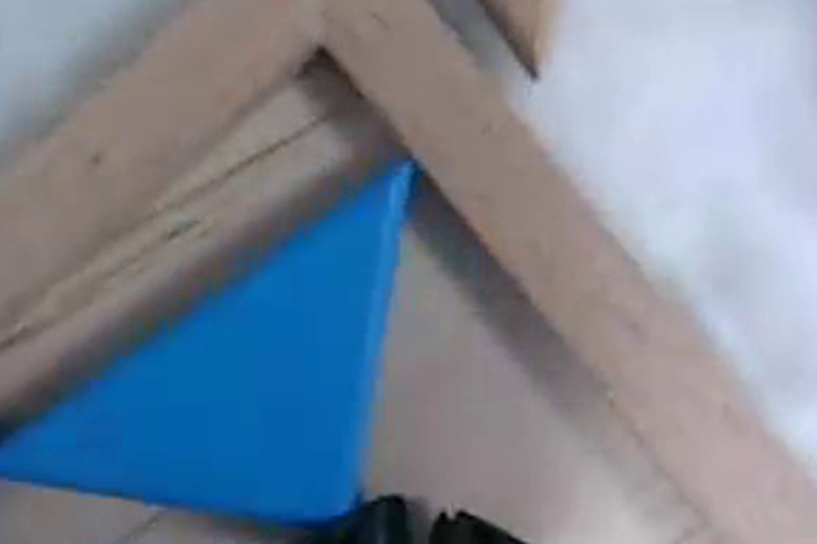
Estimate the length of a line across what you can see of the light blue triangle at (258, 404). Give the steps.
Real size ≈ 2.3 cm
Opposite edges: (191, 310), (335, 513)
Apparent size = √((335 − 191)² + (513 − 310)²) = 249 px
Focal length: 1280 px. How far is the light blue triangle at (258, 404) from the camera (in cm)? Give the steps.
Depth = focal length × real size / apparent size = 1280 × 2.3 / 249 = 11.8 cm
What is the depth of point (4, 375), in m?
0.117
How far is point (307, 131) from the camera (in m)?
0.114
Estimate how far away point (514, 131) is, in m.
0.114
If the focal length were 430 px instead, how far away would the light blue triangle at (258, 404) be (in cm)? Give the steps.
Depth = focal length × real size / apparent size = 430 × 2.3 / 249 = 4.0 cm
